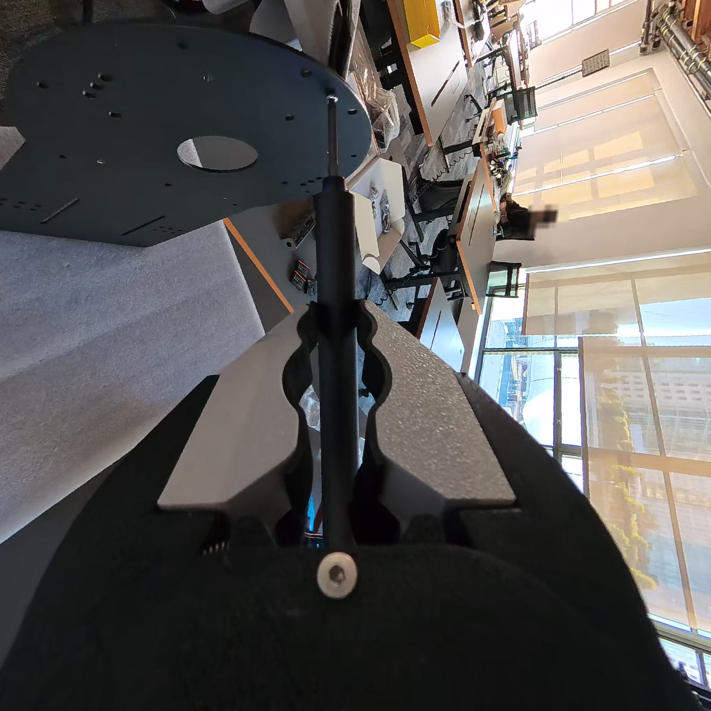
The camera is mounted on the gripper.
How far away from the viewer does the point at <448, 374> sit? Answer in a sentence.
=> Looking through the camera, the point at <448, 374> is about 9.6 centimetres away.
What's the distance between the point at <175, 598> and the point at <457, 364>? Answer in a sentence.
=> A string stretched from the point at <175, 598> to the point at <457, 364> would measure 265.7 centimetres.
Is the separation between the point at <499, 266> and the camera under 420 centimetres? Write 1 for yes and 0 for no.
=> 1
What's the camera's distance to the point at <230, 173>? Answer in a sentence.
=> From the viewpoint of this photo, the point at <230, 173> is 18.7 centimetres away.
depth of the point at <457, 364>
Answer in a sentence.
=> Looking through the camera, the point at <457, 364> is about 259.2 centimetres away.
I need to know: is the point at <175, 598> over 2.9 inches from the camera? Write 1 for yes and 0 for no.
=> 0
